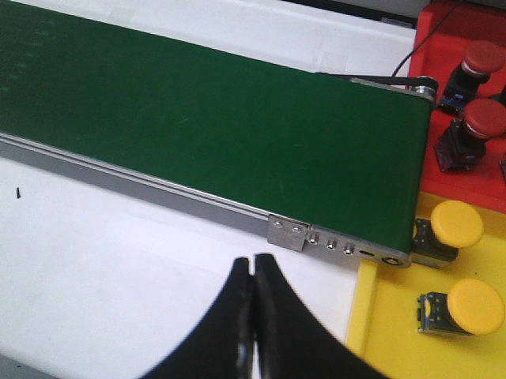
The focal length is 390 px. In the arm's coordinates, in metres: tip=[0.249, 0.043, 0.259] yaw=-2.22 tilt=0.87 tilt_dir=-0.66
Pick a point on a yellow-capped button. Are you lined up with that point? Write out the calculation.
Yellow-capped button: at (475, 304)
Where the gripper would land, going straight down: (260, 359)
Offset right in the image: about 0.148 m
Offset up in the image: about 0.026 m
Image right, in the arm's axes = (cos(yaw), sin(yaw)) = (cos(-2.22), sin(-2.22)) = (-0.605, -0.797)
Image up, in the arm's axes = (-sin(yaw), cos(yaw)) = (0.797, -0.605)
Move = offset right * image right + offset up * image up = 0.148 * (-0.605, -0.797) + 0.026 * (0.797, -0.605) = (-0.069, -0.134) m
Goal = tip + move = (0.249, 0.043) + (-0.069, -0.134) = (0.180, -0.091) m
Length of the move = sqrt((-0.069)^2 + (-0.134)^2) = 0.151 m
Lined up (within 0.02 m)? 0.151 >= 0.02, so no
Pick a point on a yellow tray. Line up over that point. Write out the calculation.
Yellow tray: at (383, 335)
Where the gripper would land, going straight down: (260, 359)
Offset right in the image: about 0.105 m
Offset up in the image: about 0.017 m
Image right, in the arm's axes = (cos(yaw), sin(yaw)) = (cos(-2.22), sin(-2.22)) = (-0.605, -0.797)
Image up, in the arm's axes = (-sin(yaw), cos(yaw)) = (0.797, -0.605)
Move = offset right * image right + offset up * image up = 0.105 * (-0.605, -0.797) + 0.017 * (0.797, -0.605) = (-0.050, -0.094) m
Goal = tip + move = (0.249, 0.043) + (-0.050, -0.094) = (0.199, -0.051) m
Length of the move = sqrt((-0.050)^2 + (-0.094)^2) = 0.106 m
Lined up already (within 0.02 m)? 0.106 >= 0.02, so no
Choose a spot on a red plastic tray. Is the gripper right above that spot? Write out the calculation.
Red plastic tray: at (480, 187)
Where the gripper would land, going straight down: (260, 359)
Offset right in the image: about 0.224 m
Offset up in the image: about 0.152 m
Image right, in the arm's axes = (cos(yaw), sin(yaw)) = (cos(-2.22), sin(-2.22)) = (-0.605, -0.797)
Image up, in the arm's axes = (-sin(yaw), cos(yaw)) = (0.797, -0.605)
Move = offset right * image right + offset up * image up = 0.224 * (-0.605, -0.797) + 0.152 * (0.797, -0.605) = (-0.014, -0.270) m
Goal = tip + move = (0.249, 0.043) + (-0.014, -0.270) = (0.235, -0.227) m
Length of the move = sqrt((-0.014)^2 + (-0.270)^2) = 0.270 m
Lined up (within 0.02 m)? 0.270 >= 0.02, so no
